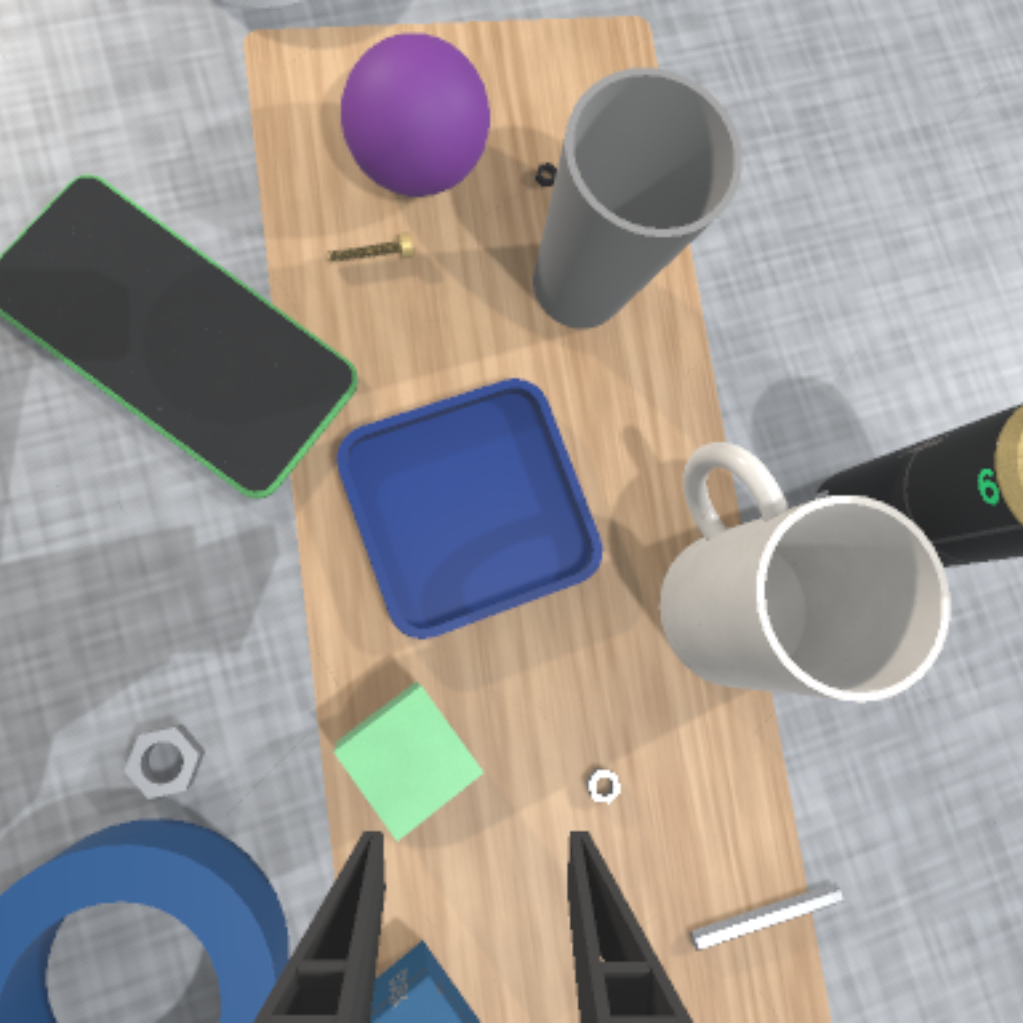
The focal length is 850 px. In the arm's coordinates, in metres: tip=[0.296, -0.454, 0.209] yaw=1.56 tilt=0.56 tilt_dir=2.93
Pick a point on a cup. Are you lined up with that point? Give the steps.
Cup: at (643, 177)
Going straight down, the gripper lands at: (414, 730)
Error right in the image ~ 0.092 m
Error up in the image ~ 0.230 m
Image right, in the arm's axes = (cos(yaw), sin(yaw)) = (cos(1.56), sin(1.56)) = (0.011, 1.000)
Image up, in the arm's axes = (-sin(yaw), cos(yaw)) = (-1.000, 0.011)
Move = error right * image right + error up * image up = 0.092 * (0.011, 1.000) + 0.230 * (-1.000, 0.011) = (-0.229, 0.095) m
Goal = tip + move = (0.296, -0.454) + (-0.229, 0.095) = (0.067, -0.359) m
Distance to move = sqrt((-0.229)**2 + 0.095**2) = 0.248 m
Lined up (within 0.02 m)? 0.248 >= 0.02, so no
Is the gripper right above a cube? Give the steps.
Cube: at (406, 760)
Going straight down, the gripper lands at: (414, 730)
Error right in the image ~ -0.003 m
Error up in the image ~ -0.011 m
Image right, in the arm's axes = (cos(yaw), sin(yaw)) = (cos(1.56), sin(1.56)) = (0.011, 1.000)
Image up, in the arm's axes = (-sin(yaw), cos(yaw)) = (-1.000, 0.011)
Move = error right * image right + error up * image up = -0.003 * (0.011, 1.000) + (-0.011) * (-1.000, 0.011) = (0.011, -0.003) m
Goal = tip + move = (0.296, -0.454) + (0.011, -0.003) = (0.307, -0.457) m
Distance to move = sqrt(0.011**2 + (-0.003)**2) = 0.011 m
Lined up (within 0.02 m)? 0.011 < 0.02, so yes
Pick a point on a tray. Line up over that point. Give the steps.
Tray: at (467, 507)
Going straight down, the gripper lands at: (414, 730)
Error right in the image ~ 0.024 m
Error up in the image ~ 0.096 m
Image right, in the arm's axes = (cos(yaw), sin(yaw)) = (cos(1.56), sin(1.56)) = (0.011, 1.000)
Image up, in the arm's axes = (-sin(yaw), cos(yaw)) = (-1.000, 0.011)
Move = error right * image right + error up * image up = 0.024 * (0.011, 1.000) + 0.096 * (-1.000, 0.011) = (-0.096, 0.025) m
Goal = tip + move = (0.296, -0.454) + (-0.096, 0.025) = (0.200, -0.429) m
Distance to move = sqrt((-0.096)**2 + 0.025**2) = 0.099 m
Lined up before moving (within 0.02 m)? 0.099 >= 0.02, so no
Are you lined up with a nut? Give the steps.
Nut: at (592, 781)
Going straight down, the gripper lands at: (414, 730)
Error right in the image ~ 0.080 m
Error up in the image ~ -0.025 m
Image right, in the arm's axes = (cos(yaw), sin(yaw)) = (cos(1.56), sin(1.56)) = (0.011, 1.000)
Image up, in the arm's axes = (-sin(yaw), cos(yaw)) = (-1.000, 0.011)
Move = error right * image right + error up * image up = 0.080 * (0.011, 1.000) + (-0.025) * (-1.000, 0.011) = (0.026, 0.080) m
Goal = tip + move = (0.296, -0.454) + (0.026, 0.080) = (0.322, -0.374) m
Distance to move = sqrt(0.026**2 + 0.080**2) = 0.084 m
Lined up (within 0.02 m)? 0.084 >= 0.02, so no
